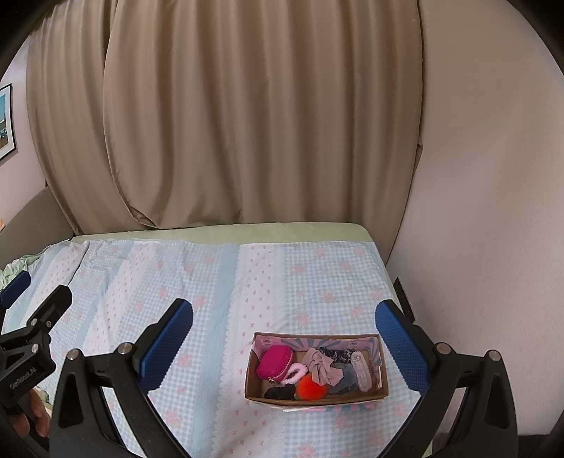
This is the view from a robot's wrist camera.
<question>Range to the spot at pixel (324, 421)?</question>
<answer>14.8 inches</answer>
<question>distance camera the spot at pixel (350, 414)</question>
<answer>15.1 inches</answer>
<question>How far back from the lens is the spot at pixel (261, 287)?</question>
<answer>28.1 inches</answer>
<question>Say whether the spot at pixel (194, 325) sits closer to the lens than the spot at pixel (155, 404) does. Write 1 for yes and 0 for no.</question>
<answer>0</answer>
<question>Which of the spot at pixel (189, 240) and the spot at pixel (204, 91) is at the front, depth-wise?</question>
<answer>the spot at pixel (204, 91)</answer>
<question>What's the distance between the spot at pixel (194, 325) and the spot at pixel (350, 414)?</question>
<answer>20.5 inches</answer>
<question>Length of the straight line joining the spot at pixel (204, 91) and the spot at pixel (261, 287)?</question>
<answer>29.5 inches</answer>
